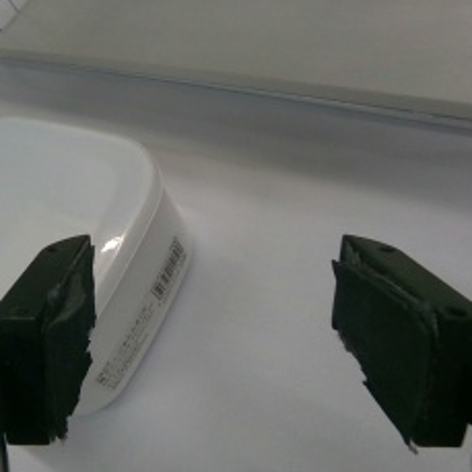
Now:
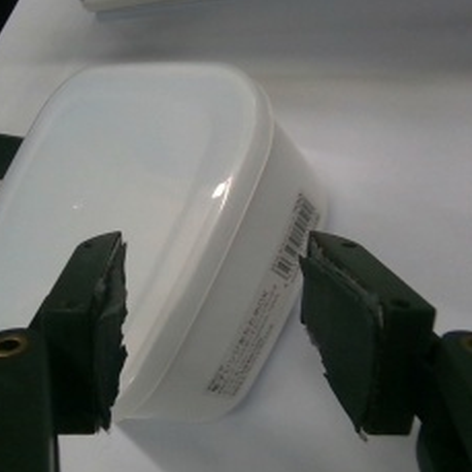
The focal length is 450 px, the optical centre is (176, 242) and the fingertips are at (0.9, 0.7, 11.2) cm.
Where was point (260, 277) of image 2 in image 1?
[142, 296]
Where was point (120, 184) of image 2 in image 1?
[35, 217]
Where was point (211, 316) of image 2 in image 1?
[105, 321]
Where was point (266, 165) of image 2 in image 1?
[155, 215]
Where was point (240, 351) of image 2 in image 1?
[122, 352]
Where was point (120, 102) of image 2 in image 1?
[38, 150]
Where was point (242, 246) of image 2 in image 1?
[132, 271]
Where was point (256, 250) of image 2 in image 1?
[142, 276]
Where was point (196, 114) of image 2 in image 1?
[105, 171]
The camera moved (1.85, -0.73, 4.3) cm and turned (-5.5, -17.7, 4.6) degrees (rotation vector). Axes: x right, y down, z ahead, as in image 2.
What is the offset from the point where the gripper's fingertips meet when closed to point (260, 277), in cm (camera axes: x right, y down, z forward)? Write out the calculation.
Match in image 1: (142, 296)
Lens distortion: small
Without the rotation = (142, 296) rotated by (5.5, 17.7, -4.6) degrees = (286, 250)
Shift in y = 250 − 277 = -27 px
Pixels from centre = 250 − 242 = 8 px
Depth = (focal length × move down − pixels from centre × move ahead) / shift = (450 × (-0.73) − 8 × 4.3) / (-27) = (-328.5 − 34.4) / (-27) = -362.9 / (-27) = 13.4 cm
Right of the camera = (x − centre x) × depth / focal length = (260 − 176) × 13.4 / 450 = 2.5 cm
Down from the camera = (y − centre y) × depth / focal length = (277 − 242) × 13.4 / 450 = 1.0 cm
From the fingertips = (right, down, depth) − fingertips = (2.5, 1.0, 13.4) − (0.9, 0.7, 11.2) = (1.6, 0.3, 2.2) cm
Between the fingers? no
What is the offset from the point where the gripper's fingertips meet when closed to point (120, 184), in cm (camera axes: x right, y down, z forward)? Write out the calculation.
Match in image 1: (35, 217)
Lens distortion: small
Without the rotation = (35, 217) rotated by (5.5, 17.7, -4.6) degrees = (175, 181)
Shift in x = 175 − 120 = 55 px
Pixels from centre = 175 − 176 = -1 px
Depth = (focal length × move right − pixels from centre × move ahead) / shift = (450 × 1.85 − (-1) × 4.3) / 55 = (832.5 − (-4.3)) / 55 = 836.8 / 55 = 15.2 cm
Right of the camera = (x − centre x) × depth / focal length = (120 − 176) × 15.2 / 450 = -1.9 cm
Down from the camera = (y − centre y) × depth / focal length = (184 − 242) × 15.2 / 450 = -2.0 cm
From the fingertips = (right, down, depth) − fingertips = (-1.9, -2.0, 15.2) − (0.9, 0.7, 11.2) = (-2.8, -2.7, 4.0) cm
Between the fingers? no
